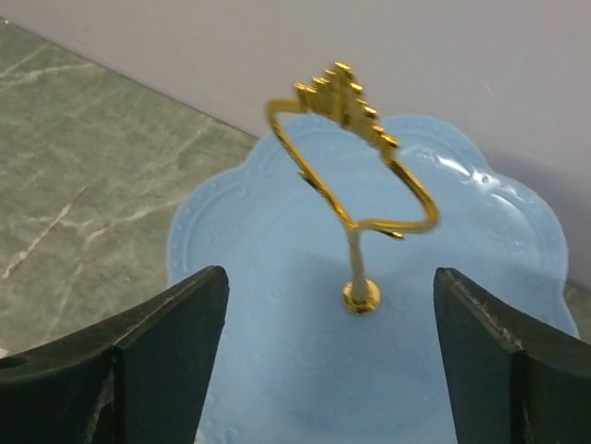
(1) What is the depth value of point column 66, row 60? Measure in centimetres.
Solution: 54.5
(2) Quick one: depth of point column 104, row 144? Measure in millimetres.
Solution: 490
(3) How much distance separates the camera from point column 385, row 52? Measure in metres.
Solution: 0.292
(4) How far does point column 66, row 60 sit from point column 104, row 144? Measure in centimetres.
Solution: 12.8
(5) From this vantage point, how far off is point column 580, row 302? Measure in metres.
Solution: 0.363
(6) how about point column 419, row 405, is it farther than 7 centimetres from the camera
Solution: yes
